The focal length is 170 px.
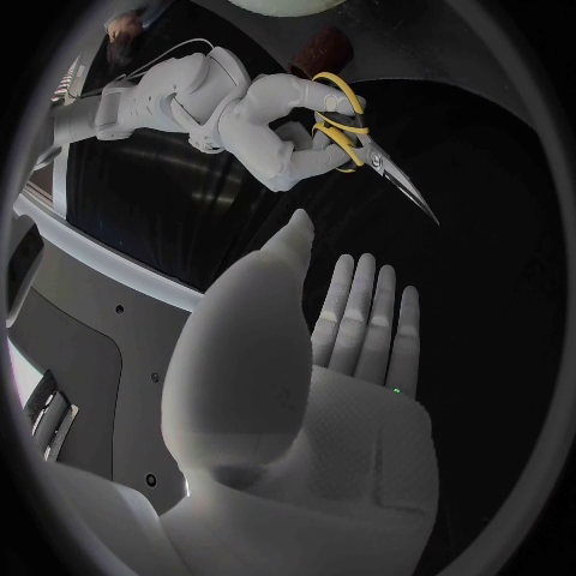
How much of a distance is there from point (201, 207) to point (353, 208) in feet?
3.636

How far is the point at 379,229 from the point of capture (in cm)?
46.1

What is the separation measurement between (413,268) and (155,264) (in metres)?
1.936

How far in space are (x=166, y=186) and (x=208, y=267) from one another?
0.715 m

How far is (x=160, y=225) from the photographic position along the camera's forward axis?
107.2 cm

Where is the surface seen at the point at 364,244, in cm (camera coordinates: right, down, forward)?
(24.1, -11.9, 49.8)

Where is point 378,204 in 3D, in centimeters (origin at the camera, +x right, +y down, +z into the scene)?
(29.6, -22.8, 47.6)

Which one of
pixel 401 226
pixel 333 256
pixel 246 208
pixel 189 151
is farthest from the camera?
pixel 246 208

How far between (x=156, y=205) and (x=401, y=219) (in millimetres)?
1528

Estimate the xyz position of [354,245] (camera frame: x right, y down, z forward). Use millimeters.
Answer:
(218, -120, 527)

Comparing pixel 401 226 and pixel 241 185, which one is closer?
pixel 401 226

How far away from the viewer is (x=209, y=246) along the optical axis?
1.333 m

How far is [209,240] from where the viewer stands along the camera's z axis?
1296 mm

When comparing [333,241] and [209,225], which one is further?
[209,225]

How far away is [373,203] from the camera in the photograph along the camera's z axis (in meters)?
0.491

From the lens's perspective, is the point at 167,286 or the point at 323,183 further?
the point at 167,286

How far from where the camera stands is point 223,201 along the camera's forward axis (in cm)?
111.5

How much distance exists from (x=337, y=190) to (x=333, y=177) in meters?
0.078

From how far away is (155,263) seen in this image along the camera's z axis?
1293 mm

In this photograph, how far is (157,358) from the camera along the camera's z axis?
101.6 centimetres

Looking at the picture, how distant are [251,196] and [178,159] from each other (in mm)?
582

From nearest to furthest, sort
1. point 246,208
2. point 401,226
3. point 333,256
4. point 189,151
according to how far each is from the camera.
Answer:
point 401,226 < point 333,256 < point 189,151 < point 246,208

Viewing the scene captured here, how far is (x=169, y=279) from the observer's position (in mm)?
1403
